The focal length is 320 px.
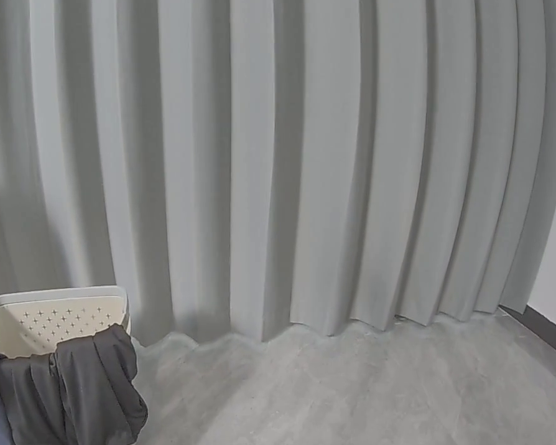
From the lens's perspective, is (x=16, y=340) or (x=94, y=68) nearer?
(x=16, y=340)

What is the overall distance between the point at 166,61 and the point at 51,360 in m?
0.821

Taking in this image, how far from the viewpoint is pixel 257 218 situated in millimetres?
982

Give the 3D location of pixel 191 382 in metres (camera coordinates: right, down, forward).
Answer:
(-0.251, 0.472, 0.859)

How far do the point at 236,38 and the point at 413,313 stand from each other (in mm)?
1140

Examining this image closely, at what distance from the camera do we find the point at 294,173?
1.025m

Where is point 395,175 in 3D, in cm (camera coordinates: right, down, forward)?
(38.2, -16.0, 106.0)

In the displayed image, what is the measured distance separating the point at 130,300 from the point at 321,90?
0.880 metres

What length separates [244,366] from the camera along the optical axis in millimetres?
957

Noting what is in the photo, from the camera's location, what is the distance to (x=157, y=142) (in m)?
0.908

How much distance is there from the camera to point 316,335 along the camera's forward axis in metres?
1.170

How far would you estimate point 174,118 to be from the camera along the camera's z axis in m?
0.893

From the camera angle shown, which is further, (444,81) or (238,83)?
(444,81)

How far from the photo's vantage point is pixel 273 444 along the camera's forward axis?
66.3 cm

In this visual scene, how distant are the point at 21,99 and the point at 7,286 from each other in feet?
2.107

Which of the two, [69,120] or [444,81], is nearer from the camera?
[69,120]

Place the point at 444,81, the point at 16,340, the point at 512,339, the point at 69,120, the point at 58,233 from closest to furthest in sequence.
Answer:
the point at 16,340 → the point at 69,120 → the point at 58,233 → the point at 444,81 → the point at 512,339

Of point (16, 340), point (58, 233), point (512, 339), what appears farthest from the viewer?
point (512, 339)

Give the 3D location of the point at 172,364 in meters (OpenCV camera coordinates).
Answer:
(-0.333, 0.450, 0.931)

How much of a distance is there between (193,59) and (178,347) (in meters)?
0.905

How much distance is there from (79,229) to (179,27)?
0.642 m

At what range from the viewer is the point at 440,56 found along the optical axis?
1.025 meters

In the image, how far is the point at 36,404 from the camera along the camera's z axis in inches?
16.49
